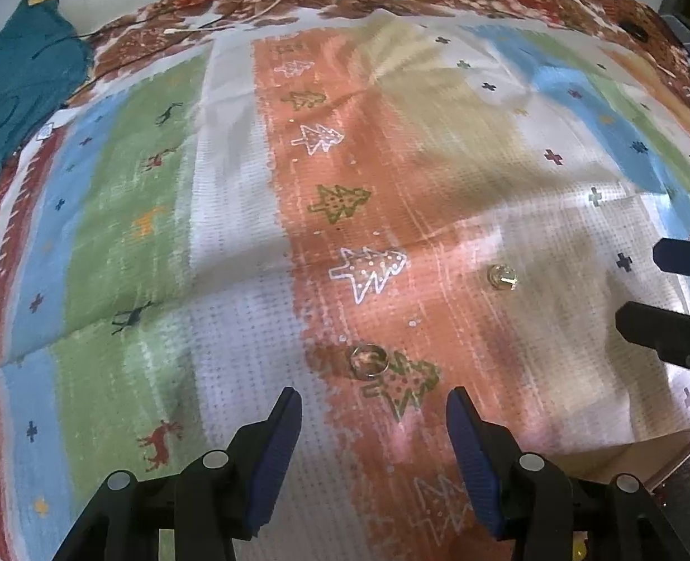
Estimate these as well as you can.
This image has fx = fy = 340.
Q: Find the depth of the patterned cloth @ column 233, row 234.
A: 216 mm
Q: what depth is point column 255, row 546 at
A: 122 mm
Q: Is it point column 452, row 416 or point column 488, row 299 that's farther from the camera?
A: Point column 488, row 299
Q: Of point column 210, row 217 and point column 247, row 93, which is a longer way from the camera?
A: Point column 247, row 93
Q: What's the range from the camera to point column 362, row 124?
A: 266 mm
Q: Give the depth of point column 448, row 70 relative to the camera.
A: 313 mm
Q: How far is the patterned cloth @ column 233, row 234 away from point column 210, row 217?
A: 26 mm
